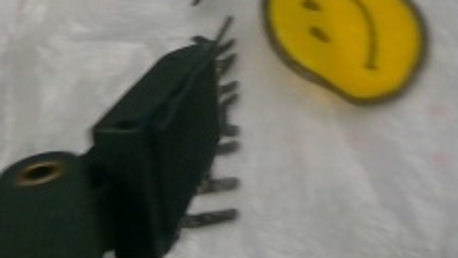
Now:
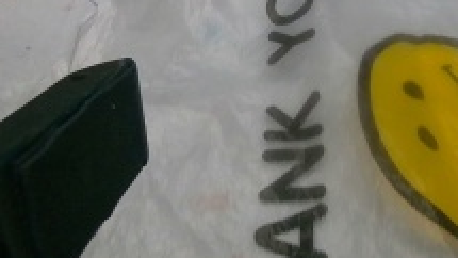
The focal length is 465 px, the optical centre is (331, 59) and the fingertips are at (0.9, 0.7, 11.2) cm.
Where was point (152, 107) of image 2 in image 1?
[92, 43]
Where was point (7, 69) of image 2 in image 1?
out of view
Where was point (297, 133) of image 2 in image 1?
[215, 48]
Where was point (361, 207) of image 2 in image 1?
[266, 91]
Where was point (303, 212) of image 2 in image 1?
[221, 101]
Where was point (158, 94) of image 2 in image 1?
[98, 35]
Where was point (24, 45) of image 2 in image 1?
out of view
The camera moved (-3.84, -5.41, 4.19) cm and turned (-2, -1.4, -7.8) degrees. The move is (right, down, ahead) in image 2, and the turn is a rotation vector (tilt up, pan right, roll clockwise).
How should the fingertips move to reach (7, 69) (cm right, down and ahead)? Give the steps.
Match in image 1: out of view, so can't triangulate
Depth: about 23.9 cm
Right of the camera = (x - centre x) * depth / focal length = (7 - 331) * 23.9 / 465 = -16.7 cm
Down from the camera = (y - centre y) * depth / focal length = (69 - 59) * 23.9 / 465 = 0.5 cm
From the fingertips = (right, down, depth) - fingertips = (-16.7, 0.5, 23.9) - (0.9, 0.7, 11.2) = (-17.6, -0.2, 12.7) cm
If I closed now, would that point be between the fingertips? no
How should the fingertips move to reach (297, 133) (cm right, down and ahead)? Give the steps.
Match in image 1: (215, 48)
Lens distortion: small
Corrected for the turn = (215, 48) rotated by (2, 1.4, 7.8) degrees = (230, 17)
Parallax in y = 17 - 133 = -116 px
Pixels from centre = 17 - 59 = -42 px
Depth = (focal length * move down - pixels from centre * move ahead) / parallax = (465 * (-5.41) - (-42) * 4.19) / (-116) = (-2515.65 - (-175.98)) / (-116) = -2339.67 / (-116) = 20.2 cm
Right of the camera = (x - centre x) * depth / focal length = (297 - 331) * 20.2 / 465 = -1.5 cm
Down from the camera = (y - centre y) * depth / focal length = (133 - 59) * 20.2 / 465 = 3.2 cm
From the fingertips = (right, down, depth) - fingertips = (-1.5, 3.2, 20.2) - (0.9, 0.7, 11.2) = (-2.4, 2.5, 9.0) cm
If I closed now, would that point be between the fingertips? no
